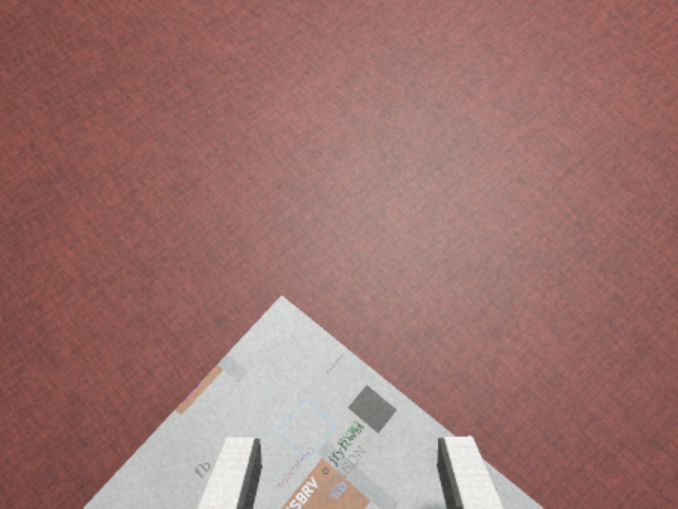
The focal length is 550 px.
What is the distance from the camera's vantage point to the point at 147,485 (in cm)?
20.7

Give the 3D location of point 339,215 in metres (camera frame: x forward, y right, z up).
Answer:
(0.266, 0.001, 0.018)

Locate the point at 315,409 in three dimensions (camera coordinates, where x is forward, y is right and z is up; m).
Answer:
(0.218, -0.009, -0.063)

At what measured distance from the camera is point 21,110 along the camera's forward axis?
0.29 meters

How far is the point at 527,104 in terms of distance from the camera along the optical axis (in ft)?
0.96

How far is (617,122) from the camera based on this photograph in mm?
286

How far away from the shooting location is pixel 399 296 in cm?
24.8

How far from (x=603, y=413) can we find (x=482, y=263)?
0.08 m

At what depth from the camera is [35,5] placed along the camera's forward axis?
32.5cm

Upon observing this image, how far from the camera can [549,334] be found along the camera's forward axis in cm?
24.0

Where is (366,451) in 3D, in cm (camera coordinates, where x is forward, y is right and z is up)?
(21.1, 1.1, -7.7)

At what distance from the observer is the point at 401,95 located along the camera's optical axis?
0.29m

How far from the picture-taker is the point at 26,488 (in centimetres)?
21.6
